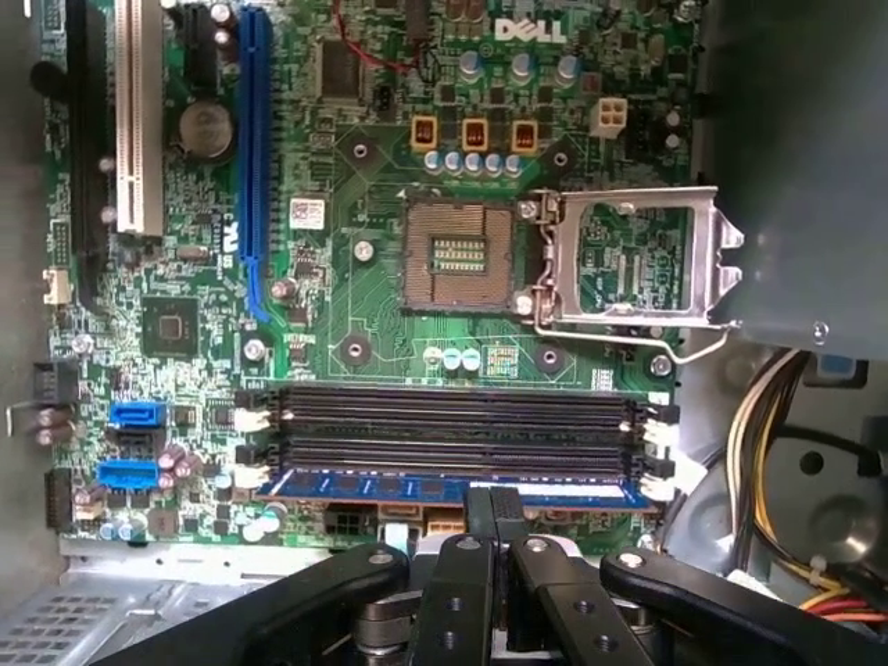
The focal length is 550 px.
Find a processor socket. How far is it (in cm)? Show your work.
Location: (458, 264)
Opposite edges: (456, 309), (459, 203)
Apparent size = √((459 − 456)² + (309 − 203)²) = 106 px
Physical size ≈ 4.0 cm
Distance = focal length × physical size ÷ apparent size = 550 × 4.0 ÷ 106 = 20.8 cm
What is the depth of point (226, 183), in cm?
20.6
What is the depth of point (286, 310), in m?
0.21
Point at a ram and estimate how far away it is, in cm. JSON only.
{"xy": [415, 486], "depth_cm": 19.8}
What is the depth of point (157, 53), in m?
0.20
